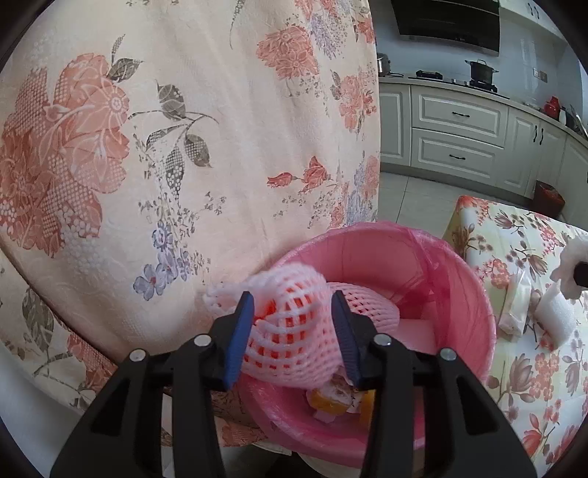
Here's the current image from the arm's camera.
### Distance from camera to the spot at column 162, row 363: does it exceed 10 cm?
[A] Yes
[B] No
B

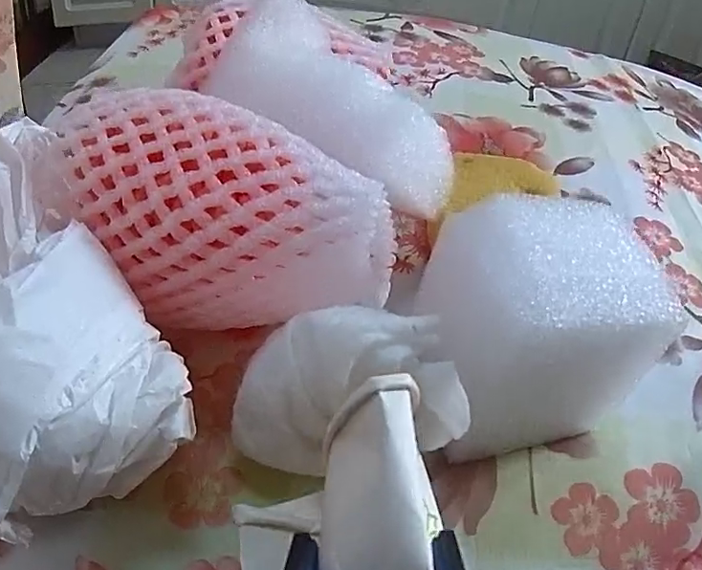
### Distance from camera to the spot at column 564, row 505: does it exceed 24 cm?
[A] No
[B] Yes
A

